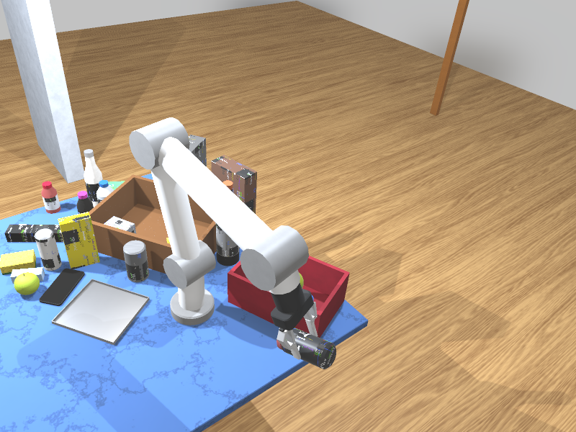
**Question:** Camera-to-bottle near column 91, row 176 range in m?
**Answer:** around 1.76 meters

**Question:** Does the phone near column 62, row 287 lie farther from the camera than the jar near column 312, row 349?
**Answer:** yes

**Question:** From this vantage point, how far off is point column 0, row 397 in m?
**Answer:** around 1.23 meters

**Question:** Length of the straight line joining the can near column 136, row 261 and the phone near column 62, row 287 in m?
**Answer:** around 0.24 meters

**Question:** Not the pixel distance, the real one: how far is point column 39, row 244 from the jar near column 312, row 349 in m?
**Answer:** around 0.91 meters

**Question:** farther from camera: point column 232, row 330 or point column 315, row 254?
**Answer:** point column 315, row 254

